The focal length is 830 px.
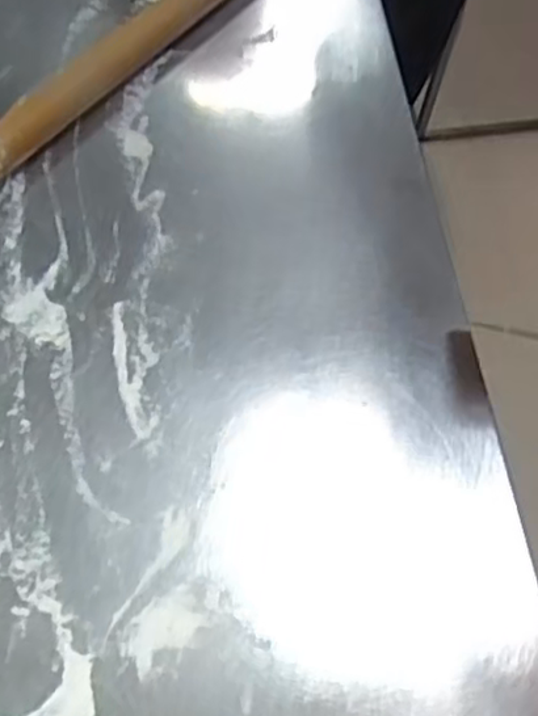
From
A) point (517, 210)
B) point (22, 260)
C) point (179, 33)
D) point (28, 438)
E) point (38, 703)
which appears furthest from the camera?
point (517, 210)

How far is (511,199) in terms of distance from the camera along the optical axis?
1.66 metres

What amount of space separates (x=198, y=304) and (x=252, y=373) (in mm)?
61

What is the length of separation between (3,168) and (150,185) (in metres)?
0.10

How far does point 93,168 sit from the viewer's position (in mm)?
620

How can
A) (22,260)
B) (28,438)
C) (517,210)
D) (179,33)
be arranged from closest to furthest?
(28,438) < (22,260) < (179,33) < (517,210)

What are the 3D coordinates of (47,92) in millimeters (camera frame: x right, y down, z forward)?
(-165, -198, 621)

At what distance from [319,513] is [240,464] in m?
0.06

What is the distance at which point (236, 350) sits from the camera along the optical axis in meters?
0.56

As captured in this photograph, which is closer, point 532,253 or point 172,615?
point 172,615

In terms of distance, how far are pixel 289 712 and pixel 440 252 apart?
0.32 meters

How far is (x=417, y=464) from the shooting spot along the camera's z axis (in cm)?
53.4

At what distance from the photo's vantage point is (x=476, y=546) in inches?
20.16

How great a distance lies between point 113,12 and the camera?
692 millimetres

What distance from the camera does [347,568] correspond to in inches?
19.91

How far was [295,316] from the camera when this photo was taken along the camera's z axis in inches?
22.46

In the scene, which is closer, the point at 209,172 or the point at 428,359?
the point at 428,359

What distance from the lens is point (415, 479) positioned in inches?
20.89

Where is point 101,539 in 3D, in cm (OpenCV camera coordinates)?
(-10.1, 10.9, 49.8)

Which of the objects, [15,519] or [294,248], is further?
[294,248]

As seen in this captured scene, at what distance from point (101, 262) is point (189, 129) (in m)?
0.14

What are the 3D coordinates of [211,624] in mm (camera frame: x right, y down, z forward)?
(-33, 154, 477)

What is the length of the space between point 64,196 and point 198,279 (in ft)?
0.40
